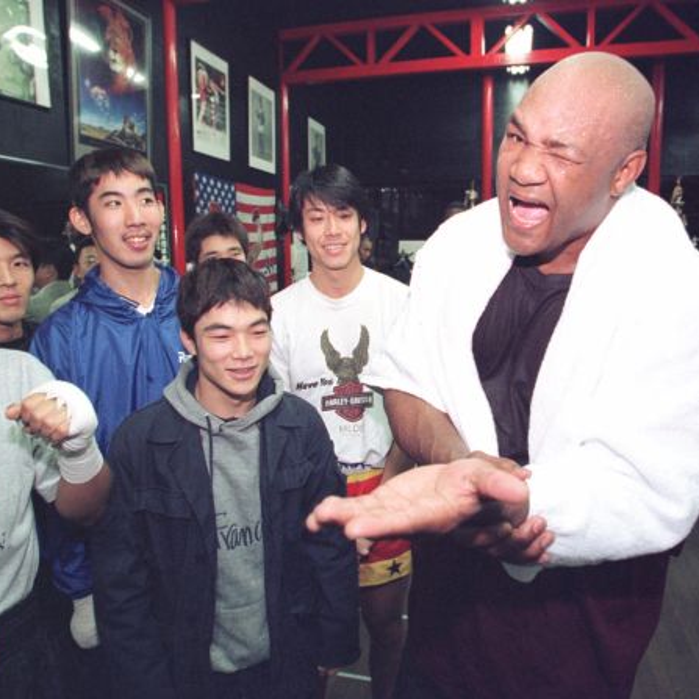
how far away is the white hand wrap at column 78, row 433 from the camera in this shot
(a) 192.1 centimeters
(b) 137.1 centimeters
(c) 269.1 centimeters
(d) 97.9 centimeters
(d) 97.9 centimeters
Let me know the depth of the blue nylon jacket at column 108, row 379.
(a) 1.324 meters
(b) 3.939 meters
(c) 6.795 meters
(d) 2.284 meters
(a) 1.324 meters
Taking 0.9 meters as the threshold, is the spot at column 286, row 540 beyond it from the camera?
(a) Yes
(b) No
(a) Yes
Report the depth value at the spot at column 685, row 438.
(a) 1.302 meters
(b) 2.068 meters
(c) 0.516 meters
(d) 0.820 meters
(d) 0.820 meters
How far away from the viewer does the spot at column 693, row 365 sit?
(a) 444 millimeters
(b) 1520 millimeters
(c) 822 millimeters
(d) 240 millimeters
(c) 822 millimeters
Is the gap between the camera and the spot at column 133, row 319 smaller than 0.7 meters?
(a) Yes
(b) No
(b) No
